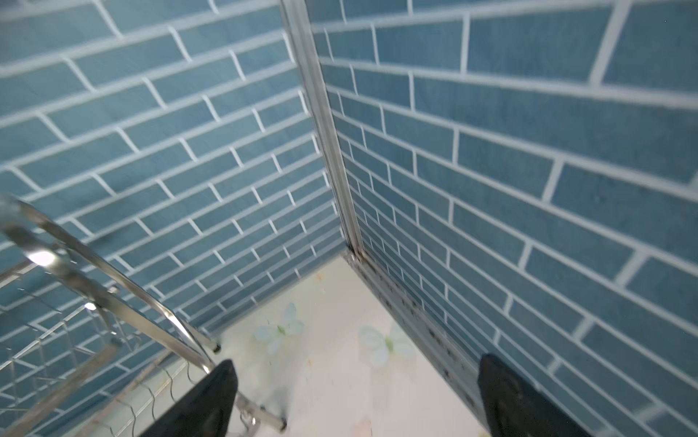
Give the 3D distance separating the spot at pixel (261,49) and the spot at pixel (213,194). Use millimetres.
255 millimetres
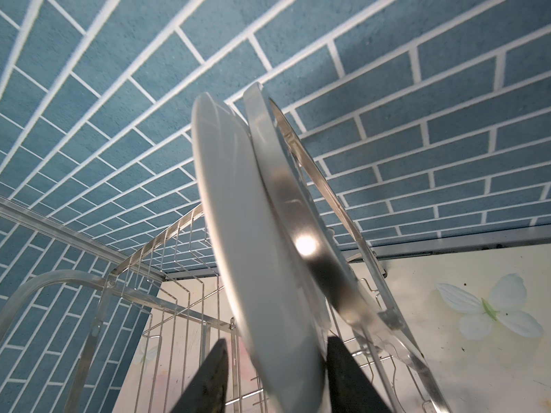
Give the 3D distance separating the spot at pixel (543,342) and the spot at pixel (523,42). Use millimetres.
339 millimetres
